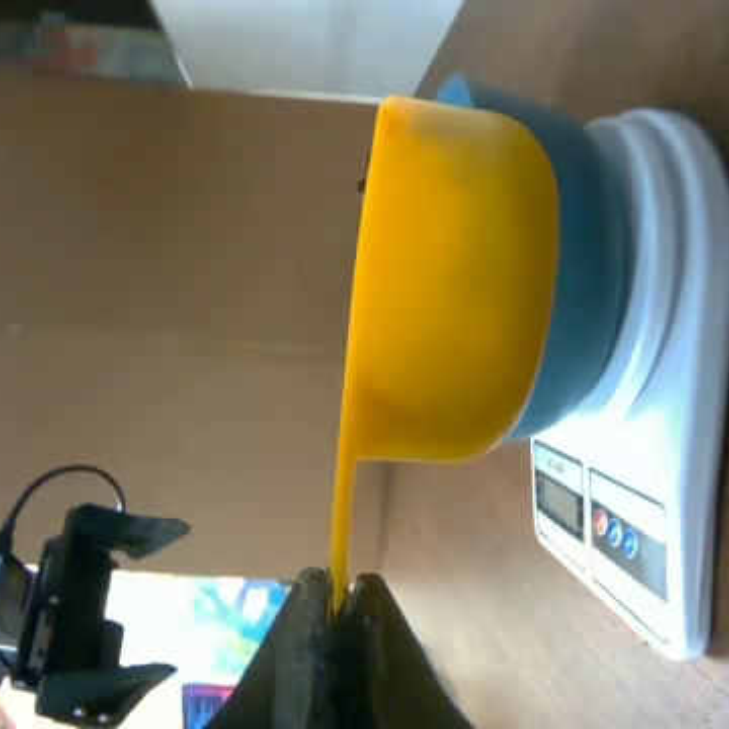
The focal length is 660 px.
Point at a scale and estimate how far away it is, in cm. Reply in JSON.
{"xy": [628, 454], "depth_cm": 27.6}
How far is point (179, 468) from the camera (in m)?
1.11
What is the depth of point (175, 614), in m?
2.82
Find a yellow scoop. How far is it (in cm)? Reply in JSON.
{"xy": [458, 246], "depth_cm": 10.2}
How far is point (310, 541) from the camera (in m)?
1.14
